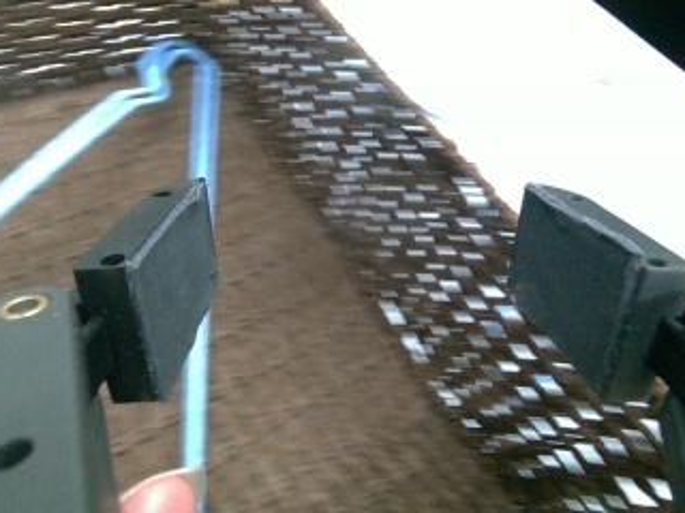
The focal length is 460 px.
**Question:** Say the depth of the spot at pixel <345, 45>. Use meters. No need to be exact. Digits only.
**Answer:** 0.20

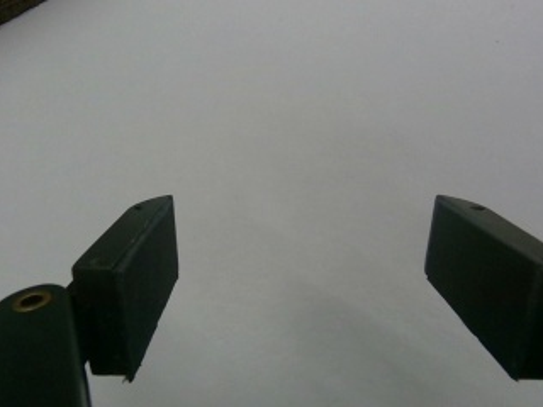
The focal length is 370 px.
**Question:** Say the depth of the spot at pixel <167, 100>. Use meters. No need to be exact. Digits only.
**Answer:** 0.23

